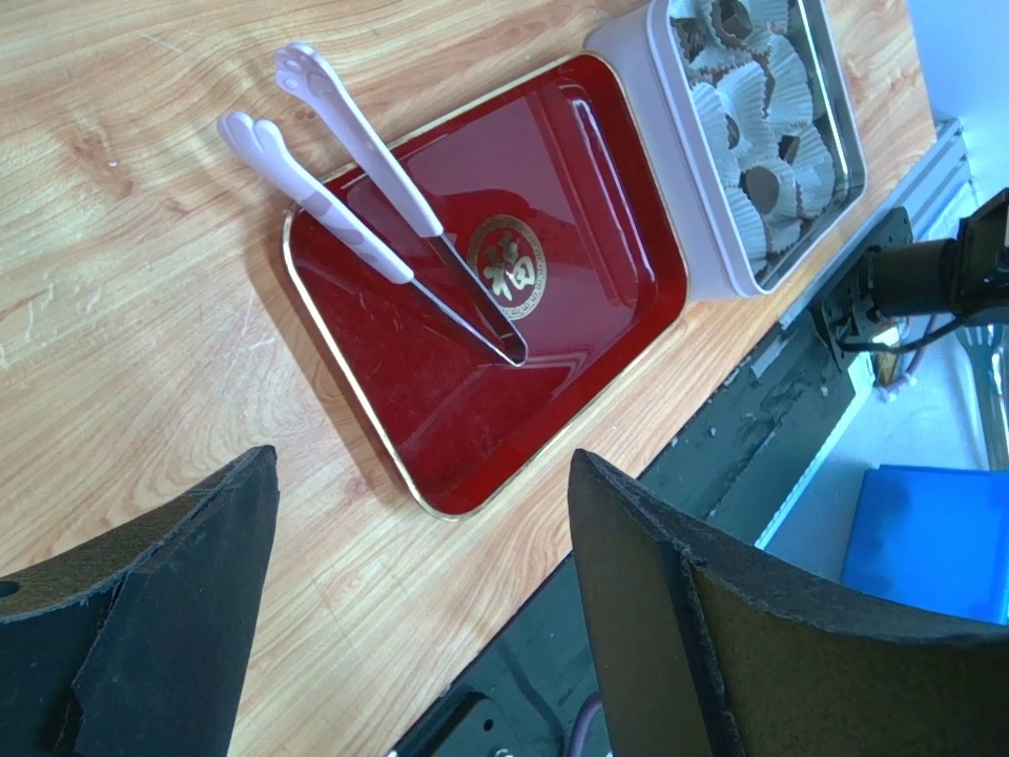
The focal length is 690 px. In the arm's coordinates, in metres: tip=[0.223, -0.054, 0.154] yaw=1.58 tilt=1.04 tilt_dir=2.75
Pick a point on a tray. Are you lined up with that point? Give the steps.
Tray: pixel (424, 466)
Where the gripper would land if lowered vertically: (216, 443)
Error right in the image ≈ 0.101 m
Error up in the image ≈ -0.012 m
Image right, in the arm's axes = (cos(yaw), sin(yaw)) = (cos(1.58), sin(1.58)) = (-0.009, 1.000)
Image up, in the arm's axes = (-sin(yaw), cos(yaw)) = (-1.000, -0.009)
Move = error right * image right + error up * image up = 0.101 * (-0.009, 1.000) + (-0.012) * (-1.000, -0.009) = (0.011, 0.101) m
New position = tip + move = (0.223, -0.054) + (0.011, 0.101) = (0.234, 0.047) m
Distance to move = sqrt(0.011^2 + 0.101^2) = 0.102 m
Lined up (within 0.02 m)? 0.102 >= 0.02, so no
